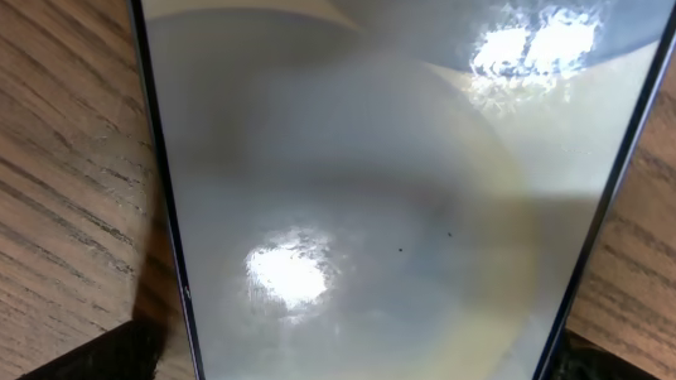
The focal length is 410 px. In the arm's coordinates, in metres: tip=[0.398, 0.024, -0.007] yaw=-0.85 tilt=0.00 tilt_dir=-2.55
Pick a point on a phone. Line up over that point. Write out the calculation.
Phone: pixel (361, 225)
Going straight down, the gripper lands at: (345, 344)
Offset right in the picture ≈ 0.003 m
Offset up in the picture ≈ 0.035 m
Picture right, in the arm's axes = (cos(yaw), sin(yaw)) = (cos(-0.85), sin(-0.85)) = (0.660, -0.751)
Picture up, in the arm's axes = (-sin(yaw), cos(yaw)) = (0.751, 0.660)
Move = offset right × picture right + offset up × picture up = 0.003 × (0.660, -0.751) + 0.035 × (0.751, 0.660) = (0.028, 0.021) m
Goal = tip + move = (0.398, 0.024) + (0.028, 0.021) = (0.426, 0.045) m
Distance to move = √(0.028² + 0.021²) = 0.035 m
Lined up before the move (within 0.02 m)? 0.035 ≥ 0.02, so no
